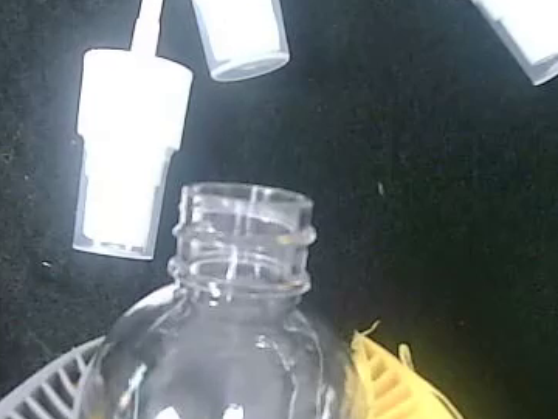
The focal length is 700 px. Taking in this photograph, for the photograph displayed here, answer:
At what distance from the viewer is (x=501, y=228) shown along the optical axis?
16.6 centimetres

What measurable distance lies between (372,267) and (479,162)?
0.111ft

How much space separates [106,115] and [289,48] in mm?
47

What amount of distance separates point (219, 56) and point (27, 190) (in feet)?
0.189

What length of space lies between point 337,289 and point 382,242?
0.049 feet

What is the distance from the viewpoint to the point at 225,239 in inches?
4.15

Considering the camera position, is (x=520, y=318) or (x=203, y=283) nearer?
(x=203, y=283)

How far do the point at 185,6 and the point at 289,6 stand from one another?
0.081ft

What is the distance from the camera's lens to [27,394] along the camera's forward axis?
0.100 metres

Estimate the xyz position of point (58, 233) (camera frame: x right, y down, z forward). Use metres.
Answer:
(-0.054, 0.006, 0.170)

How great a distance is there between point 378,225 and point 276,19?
0.052m

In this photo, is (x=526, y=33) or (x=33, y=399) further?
(x=526, y=33)

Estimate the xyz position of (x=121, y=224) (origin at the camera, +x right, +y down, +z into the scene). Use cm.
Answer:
(-3.5, 0.3, 15.3)

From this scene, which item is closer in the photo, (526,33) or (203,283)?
(203,283)

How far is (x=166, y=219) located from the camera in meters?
0.169

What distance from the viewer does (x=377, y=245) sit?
16.7cm

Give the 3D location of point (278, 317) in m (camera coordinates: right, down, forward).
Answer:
(0.000, 0.016, 0.106)

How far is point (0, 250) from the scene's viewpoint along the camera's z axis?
6.70 inches

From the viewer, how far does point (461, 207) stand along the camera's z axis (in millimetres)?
167

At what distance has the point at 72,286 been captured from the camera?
0.169 m

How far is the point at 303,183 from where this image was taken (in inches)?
6.63
